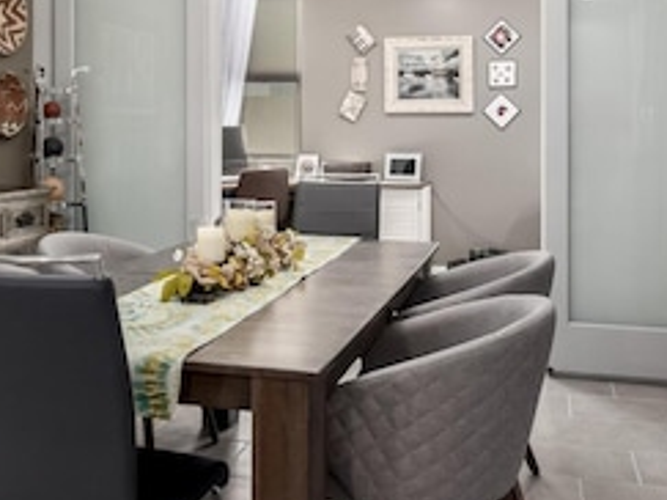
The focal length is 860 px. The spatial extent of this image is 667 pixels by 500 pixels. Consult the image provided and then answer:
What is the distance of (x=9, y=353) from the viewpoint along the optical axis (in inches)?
64.8

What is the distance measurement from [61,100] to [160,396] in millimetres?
3364

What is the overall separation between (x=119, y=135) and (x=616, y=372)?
2.86m

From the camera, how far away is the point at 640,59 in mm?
4077

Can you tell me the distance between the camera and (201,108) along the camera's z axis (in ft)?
15.0

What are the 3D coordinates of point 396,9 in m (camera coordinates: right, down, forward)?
(0.51, -1.96, 6.75)

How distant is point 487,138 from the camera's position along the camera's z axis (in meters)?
6.75

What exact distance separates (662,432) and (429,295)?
1.25 metres

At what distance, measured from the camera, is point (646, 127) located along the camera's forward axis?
4118 mm

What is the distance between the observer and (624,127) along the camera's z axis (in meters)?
4.14

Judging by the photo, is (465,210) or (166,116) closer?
(166,116)

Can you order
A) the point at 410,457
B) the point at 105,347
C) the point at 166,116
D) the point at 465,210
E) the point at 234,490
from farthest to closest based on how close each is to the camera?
the point at 465,210 → the point at 166,116 → the point at 234,490 → the point at 410,457 → the point at 105,347

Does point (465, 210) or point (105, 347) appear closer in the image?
point (105, 347)

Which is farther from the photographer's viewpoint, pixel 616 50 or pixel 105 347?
pixel 616 50

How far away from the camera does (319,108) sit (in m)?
7.02

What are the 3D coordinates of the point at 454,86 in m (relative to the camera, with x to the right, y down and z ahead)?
(0.96, -1.32, 6.74)

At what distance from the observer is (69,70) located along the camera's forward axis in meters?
4.69

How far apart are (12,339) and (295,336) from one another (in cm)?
61

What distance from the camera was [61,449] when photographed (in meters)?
1.69

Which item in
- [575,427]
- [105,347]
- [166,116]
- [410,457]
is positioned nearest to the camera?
[105,347]

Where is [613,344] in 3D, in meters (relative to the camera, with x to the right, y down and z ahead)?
(1.35, 0.43, 4.31)

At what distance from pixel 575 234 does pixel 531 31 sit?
280cm

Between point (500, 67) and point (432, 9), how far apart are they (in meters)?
0.72
